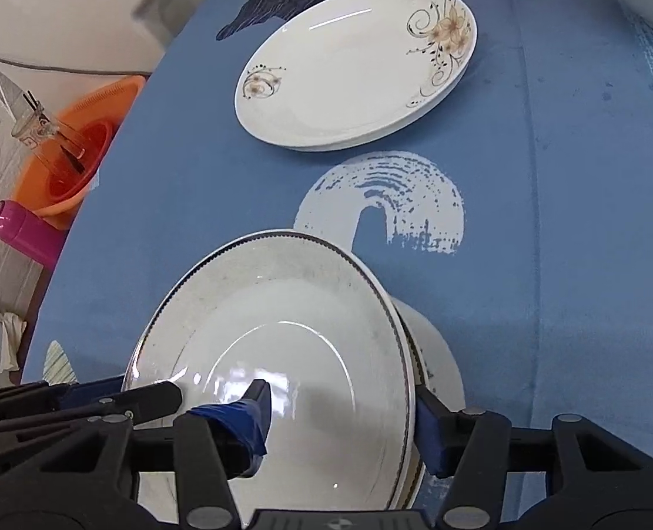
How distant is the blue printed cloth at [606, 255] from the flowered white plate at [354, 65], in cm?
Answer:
roughly 22.5 cm
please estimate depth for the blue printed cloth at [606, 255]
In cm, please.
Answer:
Roughly 18.0 cm.
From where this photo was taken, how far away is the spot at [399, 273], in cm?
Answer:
Looks like 22.3 cm.
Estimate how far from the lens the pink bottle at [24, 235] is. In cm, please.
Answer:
Roughly 55.1 cm.
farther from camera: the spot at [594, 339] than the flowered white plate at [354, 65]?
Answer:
no
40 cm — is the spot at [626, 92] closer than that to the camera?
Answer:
yes
